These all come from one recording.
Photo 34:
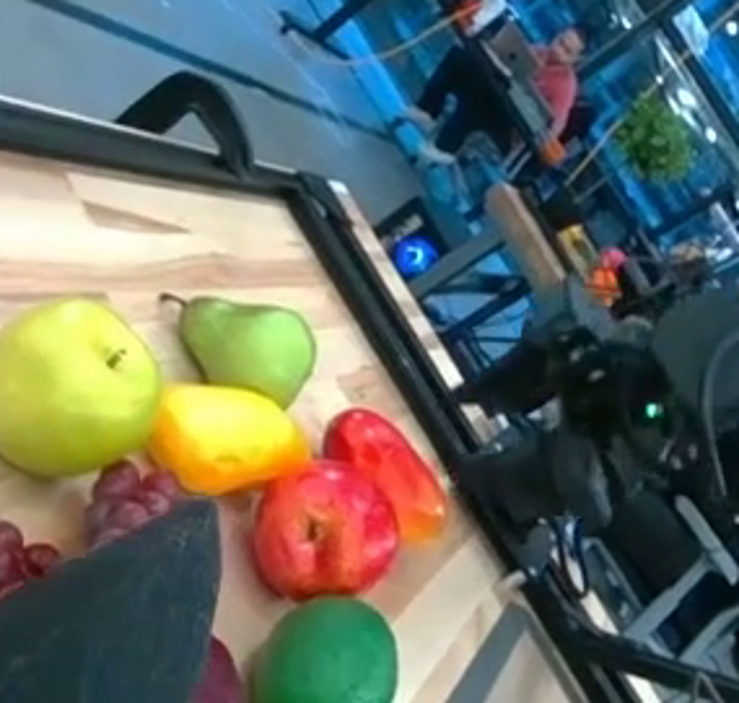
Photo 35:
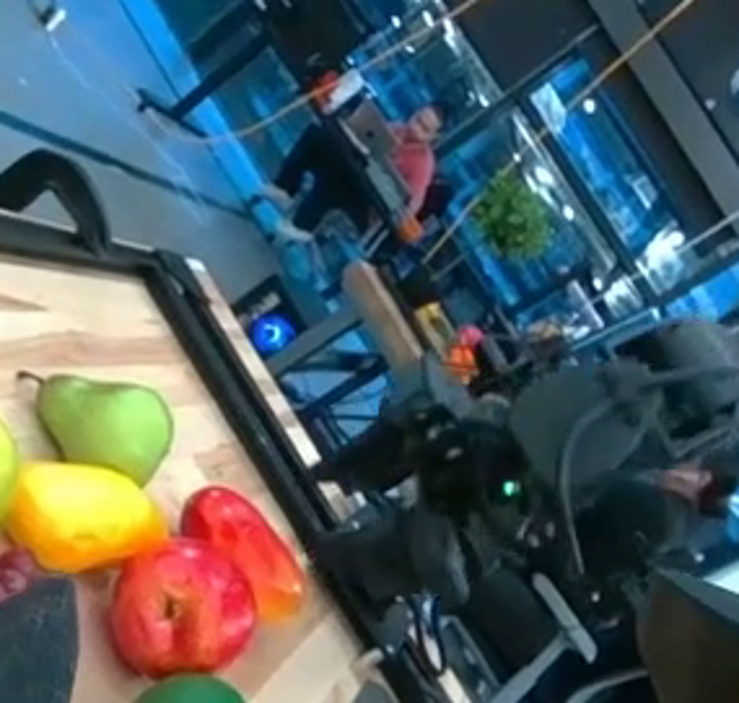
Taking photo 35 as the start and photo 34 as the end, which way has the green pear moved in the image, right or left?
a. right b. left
a. right
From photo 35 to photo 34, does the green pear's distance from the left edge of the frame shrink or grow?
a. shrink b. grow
b. grow
